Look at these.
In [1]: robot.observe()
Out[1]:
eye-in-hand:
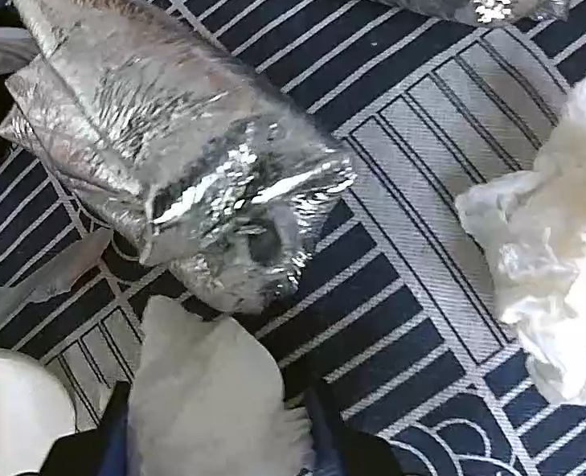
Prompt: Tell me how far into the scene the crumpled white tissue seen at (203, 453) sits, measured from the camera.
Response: It's about 10.2 cm away.

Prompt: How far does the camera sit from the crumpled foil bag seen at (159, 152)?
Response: The camera is 9.7 cm from the crumpled foil bag seen at (159, 152).

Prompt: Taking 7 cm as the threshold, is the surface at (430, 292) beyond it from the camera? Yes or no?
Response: Yes.

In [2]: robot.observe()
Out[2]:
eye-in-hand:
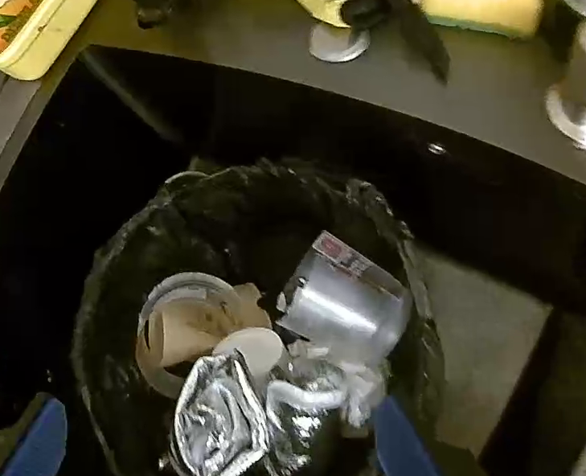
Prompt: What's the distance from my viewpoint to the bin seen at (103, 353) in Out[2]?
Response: Depth: 33.3 cm.

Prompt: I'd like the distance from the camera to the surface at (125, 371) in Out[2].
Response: The camera is 34.6 cm from the surface at (125, 371) in Out[2].

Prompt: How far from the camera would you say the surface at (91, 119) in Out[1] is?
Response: Maybe 10.0 cm.

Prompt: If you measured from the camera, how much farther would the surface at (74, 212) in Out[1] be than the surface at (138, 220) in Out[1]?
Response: Approximately 5.7 cm.

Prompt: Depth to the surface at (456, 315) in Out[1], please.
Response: 12.7 cm from the camera.

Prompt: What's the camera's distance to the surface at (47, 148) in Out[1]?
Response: 10.6 cm or so.

